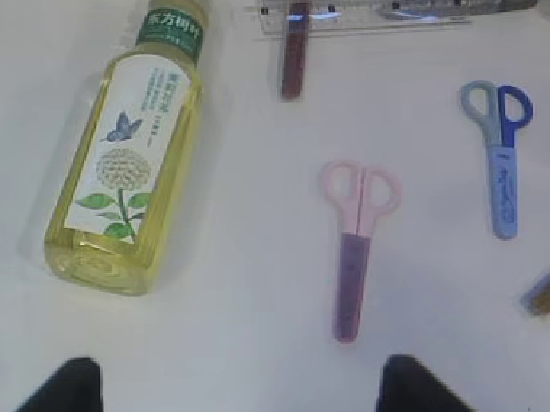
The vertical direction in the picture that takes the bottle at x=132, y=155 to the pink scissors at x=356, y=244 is down.
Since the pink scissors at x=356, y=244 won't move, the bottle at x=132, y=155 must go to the right in the image to meet it.
